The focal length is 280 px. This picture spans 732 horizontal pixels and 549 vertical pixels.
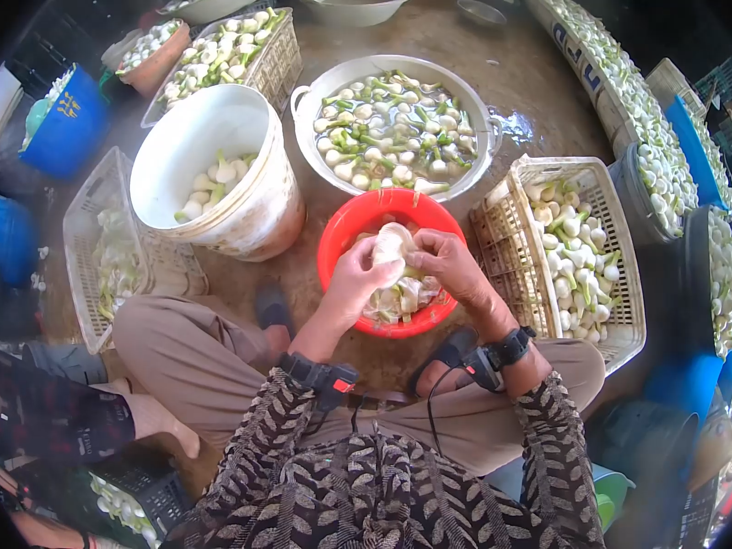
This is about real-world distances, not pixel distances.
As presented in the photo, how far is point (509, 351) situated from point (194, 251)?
86.4 cm

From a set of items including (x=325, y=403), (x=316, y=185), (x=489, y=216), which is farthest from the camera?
(x=316, y=185)

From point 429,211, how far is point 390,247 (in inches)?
9.34

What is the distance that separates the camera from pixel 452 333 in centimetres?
69.1

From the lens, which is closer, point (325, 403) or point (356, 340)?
point (325, 403)

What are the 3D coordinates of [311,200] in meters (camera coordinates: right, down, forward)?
(-0.163, -0.223, 0.811)

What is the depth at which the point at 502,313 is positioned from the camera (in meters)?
0.315

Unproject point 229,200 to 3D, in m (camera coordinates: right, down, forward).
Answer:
(-0.203, -0.112, 0.373)

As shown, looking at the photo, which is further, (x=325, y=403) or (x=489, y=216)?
(x=489, y=216)

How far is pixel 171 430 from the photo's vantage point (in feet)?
1.949

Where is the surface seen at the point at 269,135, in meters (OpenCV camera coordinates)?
(-0.154, -0.224, 0.392)

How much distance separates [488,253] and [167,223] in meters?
0.823

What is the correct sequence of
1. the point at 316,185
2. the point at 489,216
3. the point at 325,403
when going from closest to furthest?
1. the point at 325,403
2. the point at 489,216
3. the point at 316,185

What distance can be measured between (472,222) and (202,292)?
32.28 inches

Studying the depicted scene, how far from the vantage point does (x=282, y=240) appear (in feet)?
2.177

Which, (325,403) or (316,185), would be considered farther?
(316,185)

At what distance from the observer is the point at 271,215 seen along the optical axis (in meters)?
0.530

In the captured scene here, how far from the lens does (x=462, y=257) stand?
328 mm

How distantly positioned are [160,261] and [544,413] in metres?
0.812

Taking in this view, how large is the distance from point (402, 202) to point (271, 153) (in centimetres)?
27.5

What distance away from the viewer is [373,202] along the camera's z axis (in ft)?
1.804

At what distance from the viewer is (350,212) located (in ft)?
1.779

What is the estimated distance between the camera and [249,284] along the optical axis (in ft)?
2.421
